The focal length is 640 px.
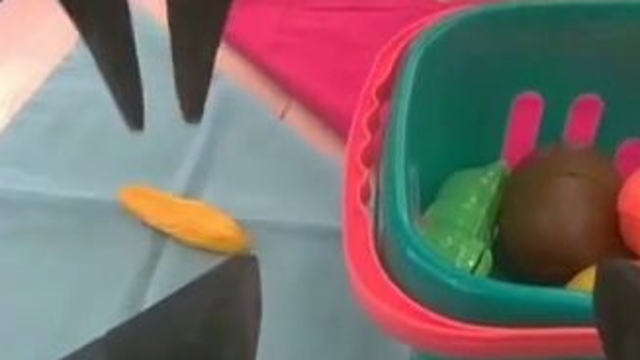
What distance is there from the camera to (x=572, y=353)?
139mm

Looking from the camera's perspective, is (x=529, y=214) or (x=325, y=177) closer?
(x=529, y=214)

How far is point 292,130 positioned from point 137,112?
0.11m

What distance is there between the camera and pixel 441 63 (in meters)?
0.25

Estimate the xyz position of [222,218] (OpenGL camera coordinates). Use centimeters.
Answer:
(-4.3, -1.7, -28.9)

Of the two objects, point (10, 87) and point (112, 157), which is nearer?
point (112, 157)

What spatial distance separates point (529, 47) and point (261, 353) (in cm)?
16.4

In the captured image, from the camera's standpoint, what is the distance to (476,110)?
0.896 feet

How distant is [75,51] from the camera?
419mm

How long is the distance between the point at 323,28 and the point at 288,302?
22.7cm

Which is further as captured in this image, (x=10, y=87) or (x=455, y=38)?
(x=10, y=87)

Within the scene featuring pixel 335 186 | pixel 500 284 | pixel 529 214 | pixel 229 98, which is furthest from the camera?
pixel 229 98

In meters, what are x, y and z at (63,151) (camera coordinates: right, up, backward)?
(-0.133, 0.015, -0.341)

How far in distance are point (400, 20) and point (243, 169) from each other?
0.590 ft

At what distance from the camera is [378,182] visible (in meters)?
0.19

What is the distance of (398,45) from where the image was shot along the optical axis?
25.2 cm

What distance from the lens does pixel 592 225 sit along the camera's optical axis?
0.766 ft

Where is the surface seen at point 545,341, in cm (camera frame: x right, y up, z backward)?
(5.1, -3.6, -13.9)

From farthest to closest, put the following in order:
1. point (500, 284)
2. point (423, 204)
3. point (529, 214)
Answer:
point (423, 204) → point (529, 214) → point (500, 284)

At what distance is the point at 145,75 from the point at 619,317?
349 mm

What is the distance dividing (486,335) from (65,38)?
1.255ft

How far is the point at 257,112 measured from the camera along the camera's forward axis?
1.192 feet

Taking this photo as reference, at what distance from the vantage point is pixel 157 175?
0.32 m
